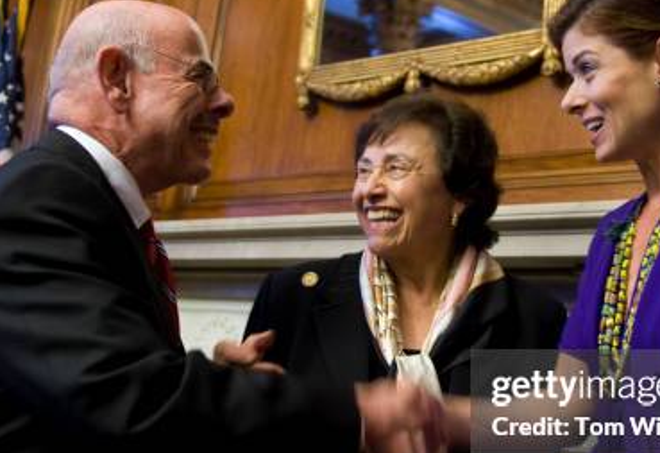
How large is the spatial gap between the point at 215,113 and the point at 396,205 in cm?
41

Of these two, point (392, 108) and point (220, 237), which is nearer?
point (392, 108)

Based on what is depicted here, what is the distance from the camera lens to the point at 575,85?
1325 millimetres

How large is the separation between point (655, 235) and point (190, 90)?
76 centimetres

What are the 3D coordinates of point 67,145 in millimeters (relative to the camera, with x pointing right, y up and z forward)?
(-364, 111, 1227)

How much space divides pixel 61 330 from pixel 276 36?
2.17m

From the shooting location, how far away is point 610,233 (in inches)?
50.3

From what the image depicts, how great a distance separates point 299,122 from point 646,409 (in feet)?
6.36

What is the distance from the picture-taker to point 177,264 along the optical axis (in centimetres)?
281

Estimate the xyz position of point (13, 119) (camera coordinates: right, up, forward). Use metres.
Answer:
(-1.16, 0.39, 3.28)

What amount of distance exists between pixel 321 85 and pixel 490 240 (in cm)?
116

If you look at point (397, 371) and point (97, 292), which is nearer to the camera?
point (97, 292)

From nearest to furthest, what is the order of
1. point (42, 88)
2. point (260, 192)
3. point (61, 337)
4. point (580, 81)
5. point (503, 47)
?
1. point (61, 337)
2. point (580, 81)
3. point (503, 47)
4. point (260, 192)
5. point (42, 88)

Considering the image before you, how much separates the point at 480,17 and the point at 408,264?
40.8 inches

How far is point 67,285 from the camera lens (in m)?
1.03

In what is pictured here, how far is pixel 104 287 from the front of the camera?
105 centimetres

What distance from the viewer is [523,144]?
233 cm

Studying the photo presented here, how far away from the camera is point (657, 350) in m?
1.05

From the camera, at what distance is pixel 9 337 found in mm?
1028

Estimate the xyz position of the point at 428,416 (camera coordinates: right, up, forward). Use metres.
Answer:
(0.14, -0.27, 1.20)

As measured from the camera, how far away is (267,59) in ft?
9.93

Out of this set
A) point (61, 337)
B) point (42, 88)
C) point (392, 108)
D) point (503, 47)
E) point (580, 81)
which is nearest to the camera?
point (61, 337)

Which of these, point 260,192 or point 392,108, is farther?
point 260,192
